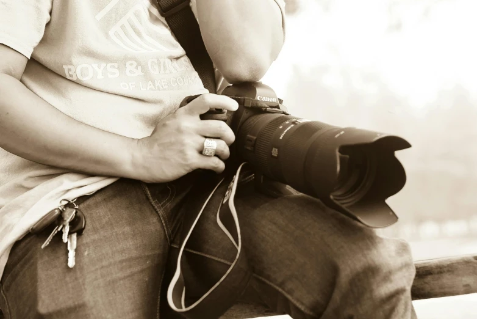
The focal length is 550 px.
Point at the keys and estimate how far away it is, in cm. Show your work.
Position in the image: (65, 224)
Opposite edges: (61, 200), (71, 267)
Size in pixels = sqrt((71 - 61)**2 + (267 - 200)**2) = 68 px
Physical size ~ 8.7 cm
Depth = focal length * physical size / size in pixels = 550 * 8.7 / 68 = 70.4 cm
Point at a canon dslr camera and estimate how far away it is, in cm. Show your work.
Position in the image: (316, 155)
Opposite edges: (190, 96), (393, 194)
Size in pixels = sqrt((393 - 190)**2 + (194 - 96)**2) = 225 px
Physical size ~ 26.5 cm
Depth = focal length * physical size / size in pixels = 550 * 26.5 / 225 = 64.8 cm
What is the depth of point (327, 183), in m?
0.59
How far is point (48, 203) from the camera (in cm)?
71.8
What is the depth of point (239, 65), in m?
0.83
